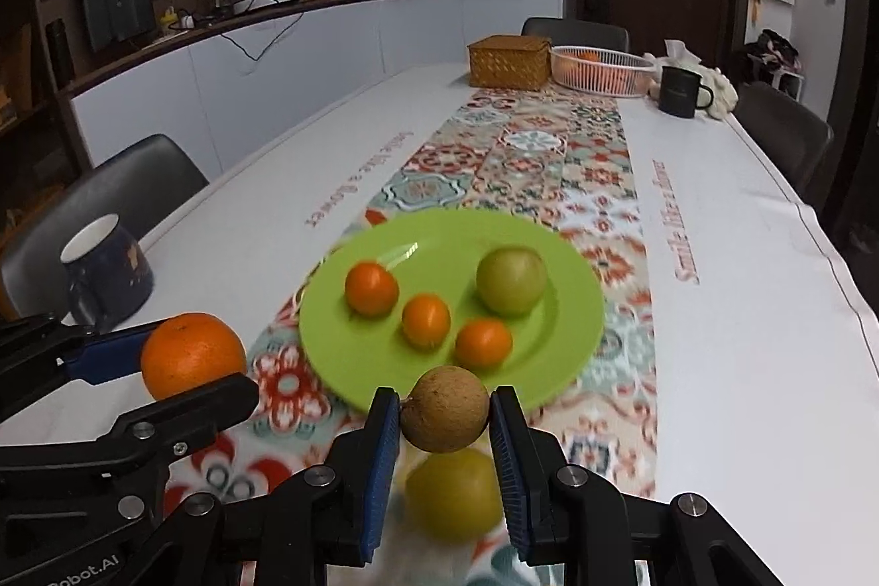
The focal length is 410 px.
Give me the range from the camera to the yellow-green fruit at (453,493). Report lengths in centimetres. 16.2 centimetres
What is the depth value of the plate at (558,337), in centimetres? 26.3 centimetres
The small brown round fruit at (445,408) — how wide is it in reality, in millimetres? 24 millimetres
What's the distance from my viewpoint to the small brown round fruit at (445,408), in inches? 4.4 inches
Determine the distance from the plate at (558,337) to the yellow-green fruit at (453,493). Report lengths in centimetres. 13.6 centimetres
